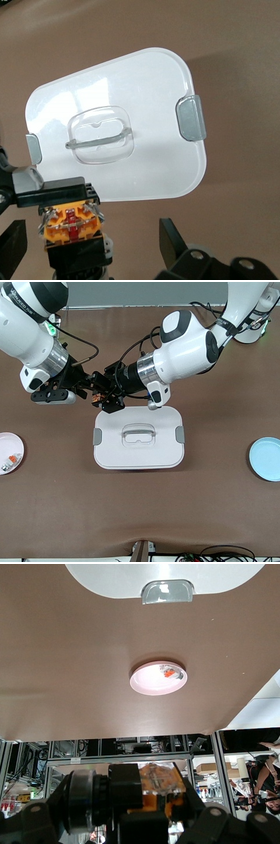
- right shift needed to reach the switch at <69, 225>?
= No.
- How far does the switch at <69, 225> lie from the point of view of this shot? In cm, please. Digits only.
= 16
